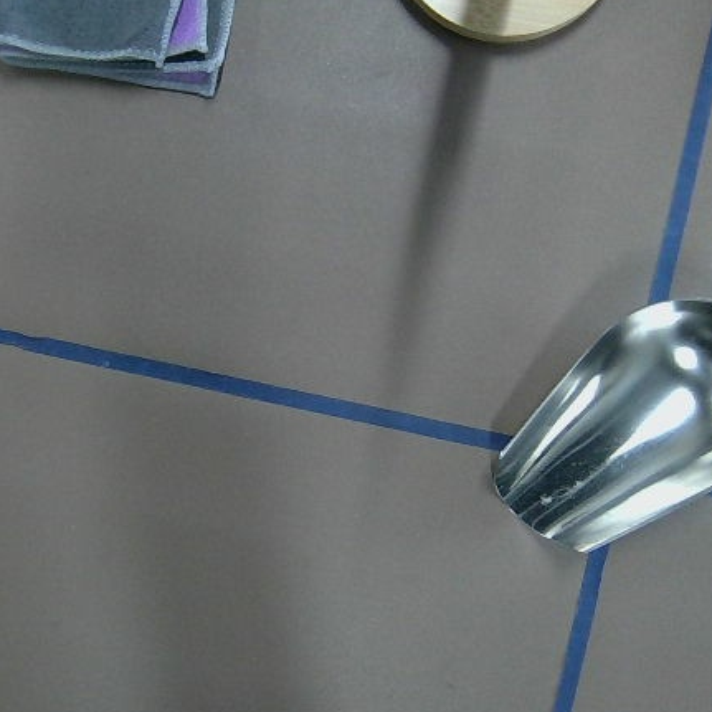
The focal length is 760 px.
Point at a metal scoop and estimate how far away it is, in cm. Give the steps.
Location: (674, 403)
Endpoints: (612, 328), (700, 493)
Size in the image = √((700 − 612)² + (493 − 328)²) = 187 px
Real size ≈ 9.6 cm
Distance = focal length × real size / size in the image = 760 × 9.6 / 187 = 39.0 cm
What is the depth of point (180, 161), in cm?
42.6
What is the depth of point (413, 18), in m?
0.417
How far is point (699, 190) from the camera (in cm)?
41.1
